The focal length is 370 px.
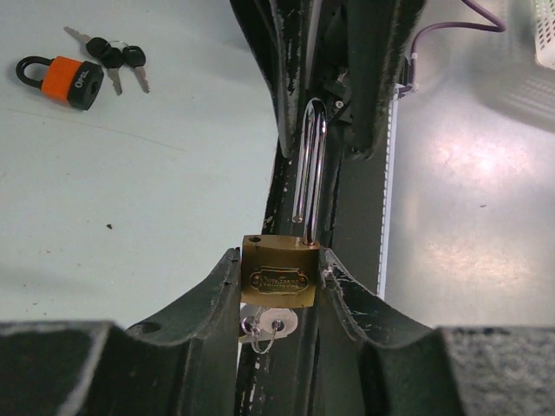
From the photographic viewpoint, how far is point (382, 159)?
444 millimetres

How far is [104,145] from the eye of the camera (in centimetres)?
37.0

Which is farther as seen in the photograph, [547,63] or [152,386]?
[547,63]

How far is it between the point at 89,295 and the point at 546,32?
69.8 centimetres

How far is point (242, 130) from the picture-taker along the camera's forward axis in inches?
16.28

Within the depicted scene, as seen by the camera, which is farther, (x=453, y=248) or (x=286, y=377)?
(x=453, y=248)

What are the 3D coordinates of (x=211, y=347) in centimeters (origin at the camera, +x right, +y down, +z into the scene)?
(-1.1, 2.4, 6.4)

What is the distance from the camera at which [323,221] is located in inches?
15.89

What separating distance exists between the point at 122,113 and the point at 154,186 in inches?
3.34

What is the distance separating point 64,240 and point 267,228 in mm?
190

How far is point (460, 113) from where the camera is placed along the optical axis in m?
0.499

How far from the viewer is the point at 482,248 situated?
1.476 feet

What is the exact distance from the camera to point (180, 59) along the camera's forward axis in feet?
1.367

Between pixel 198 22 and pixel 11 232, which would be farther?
pixel 198 22

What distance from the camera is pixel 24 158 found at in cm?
34.9

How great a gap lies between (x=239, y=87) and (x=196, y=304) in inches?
14.81

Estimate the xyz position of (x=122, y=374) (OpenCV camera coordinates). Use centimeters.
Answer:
(-1.6, 1.7, 3.8)
